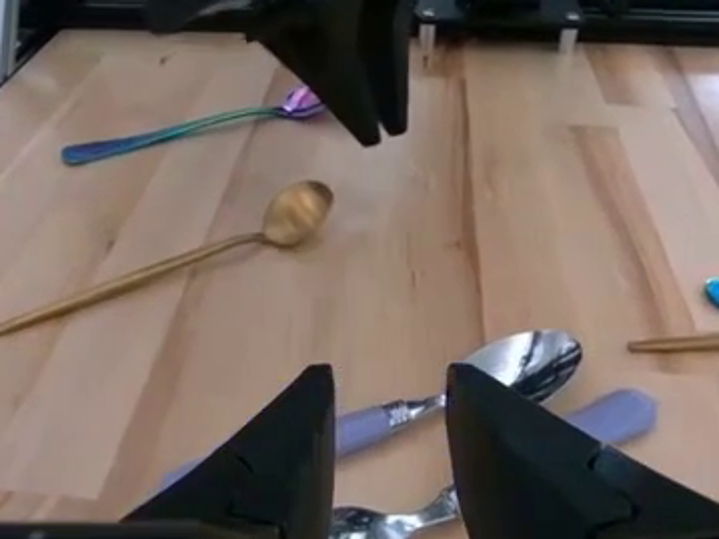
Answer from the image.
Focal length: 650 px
which farther pixel (307,187) or pixel (33,509): pixel (307,187)
pixel (51,389) camera depth: 262 mm
pixel (697,397) distance from lens: 262 mm
pixel (377,445) z-depth: 244 mm
